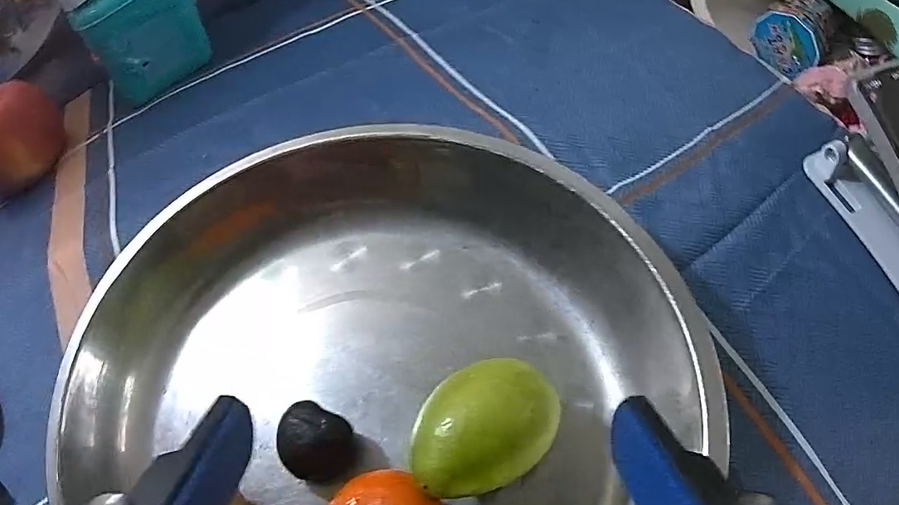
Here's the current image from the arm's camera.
Judging by the image, how wide do you think the green fruit at column 488, row 422 is, in inches?
Answer: The green fruit at column 488, row 422: about 1.8 inches.
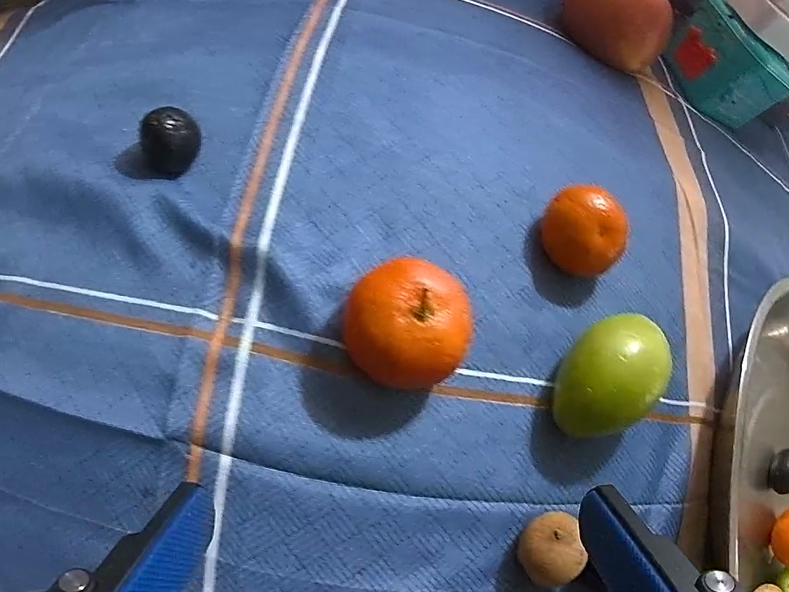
Judging by the image, how wide do you think the orange at column 408, row 314 is, in inches?
Answer: The orange at column 408, row 314: about 1.5 inches.
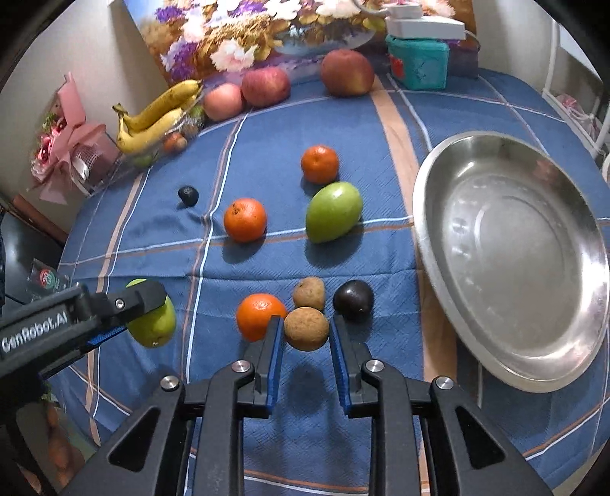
Judging by the image, how wide do you think the green mango at column 335, row 209 is, in inches?
Answer: The green mango at column 335, row 209: about 1.9 inches.
